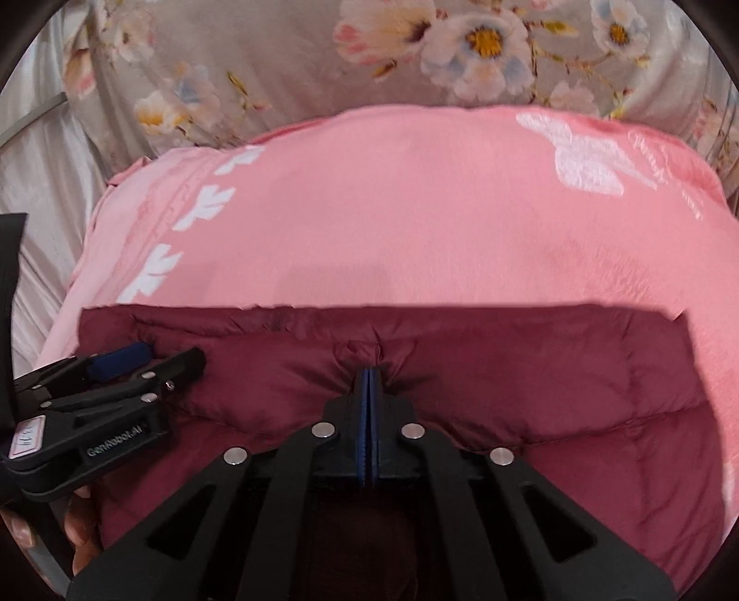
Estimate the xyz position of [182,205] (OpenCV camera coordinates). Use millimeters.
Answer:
(-331, -167, 406)

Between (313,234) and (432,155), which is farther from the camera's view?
(432,155)

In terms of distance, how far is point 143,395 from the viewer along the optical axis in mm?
93

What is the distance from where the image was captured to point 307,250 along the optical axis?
0.861 feet

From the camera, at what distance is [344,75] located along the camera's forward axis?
39.7cm

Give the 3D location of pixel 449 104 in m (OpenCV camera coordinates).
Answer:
(0.156, -0.384, 0.447)

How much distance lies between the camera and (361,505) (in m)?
0.088

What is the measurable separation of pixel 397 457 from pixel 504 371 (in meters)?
0.069

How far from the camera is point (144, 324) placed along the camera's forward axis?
17.9 centimetres

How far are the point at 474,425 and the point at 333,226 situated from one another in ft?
0.758

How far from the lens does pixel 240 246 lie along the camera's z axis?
29.6cm

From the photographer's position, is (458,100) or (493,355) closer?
(493,355)

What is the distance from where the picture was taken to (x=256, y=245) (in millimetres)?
288

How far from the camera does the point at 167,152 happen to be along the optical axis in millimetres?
513

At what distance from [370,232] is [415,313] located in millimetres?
138

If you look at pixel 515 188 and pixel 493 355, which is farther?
pixel 515 188

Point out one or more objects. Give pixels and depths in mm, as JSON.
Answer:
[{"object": "jacket", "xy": [508, 370], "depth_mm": 113}, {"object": "pink blanket", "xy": [393, 208], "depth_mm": 279}]

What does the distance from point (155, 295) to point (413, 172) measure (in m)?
0.345
